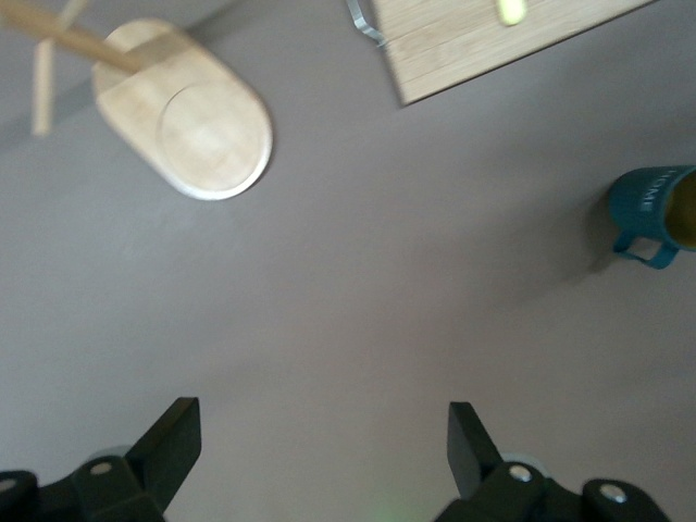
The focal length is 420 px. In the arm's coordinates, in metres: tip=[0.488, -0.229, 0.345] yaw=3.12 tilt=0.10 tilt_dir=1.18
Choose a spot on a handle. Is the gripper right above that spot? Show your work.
Handle: at (666, 255)
Going straight down, the gripper lands at: (353, 263)
Offset right in the picture ≈ 0.314 m
Offset up in the picture ≈ 0.021 m
Picture right, in the arm's axes = (cos(yaw), sin(yaw)) = (cos(3.12), sin(3.12)) = (-1.000, 0.022)
Picture up, in the arm's axes = (-sin(yaw), cos(yaw)) = (-0.022, -1.000)
Move = offset right × picture right + offset up × picture up = 0.314 × (-1.000, 0.022) + 0.021 × (-0.022, -1.000) = (-0.314, -0.014) m
Target = tip + move = (0.488, -0.229) + (-0.314, -0.014) = (0.174, -0.243) m
Distance to move = √((-0.314)² + (-0.014)²) = 0.314 m
Lined up (within 0.02 m)? 0.314 ≥ 0.02, so no
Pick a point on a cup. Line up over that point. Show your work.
Cup: at (654, 198)
Going straight down, the gripper lands at: (353, 263)
Offset right in the picture ≈ 0.296 m
Offset up in the picture ≈ 0.076 m
Picture right, in the arm's axes = (cos(yaw), sin(yaw)) = (cos(3.12), sin(3.12)) = (-1.000, 0.022)
Picture up, in the arm's axes = (-sin(yaw), cos(yaw)) = (-0.022, -1.000)
Move = offset right × picture right + offset up × picture up = 0.296 × (-1.000, 0.022) + 0.076 × (-0.022, -1.000) = (-0.298, -0.069) m
Target = tip + move = (0.488, -0.229) + (-0.298, -0.069) = (0.190, -0.298) m
Distance to move = √((-0.298)² + (-0.069)²) = 0.306 m
Lined up to begin with (within 0.02 m)? 0.306 ≥ 0.02, so no
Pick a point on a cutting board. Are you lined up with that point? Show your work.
Cutting board: at (443, 42)
Going straight down, the gripper lands at: (353, 263)
Offset right in the picture ≈ 0.099 m
Offset up in the picture ≈ 0.240 m
Picture right, in the arm's axes = (cos(yaw), sin(yaw)) = (cos(3.12), sin(3.12)) = (-1.000, 0.022)
Picture up, in the arm's axes = (-sin(yaw), cos(yaw)) = (-0.022, -1.000)
Move = offset right × picture right + offset up × picture up = 0.099 × (-1.000, 0.022) + 0.240 × (-0.022, -1.000) = (-0.104, -0.238) m
Target = tip + move = (0.488, -0.229) + (-0.104, -0.238) = (0.384, -0.467) m
Distance to move = √((-0.104)² + (-0.238)²) = 0.260 m
Lined up (within 0.02 m)? 0.260 ≥ 0.02, so no
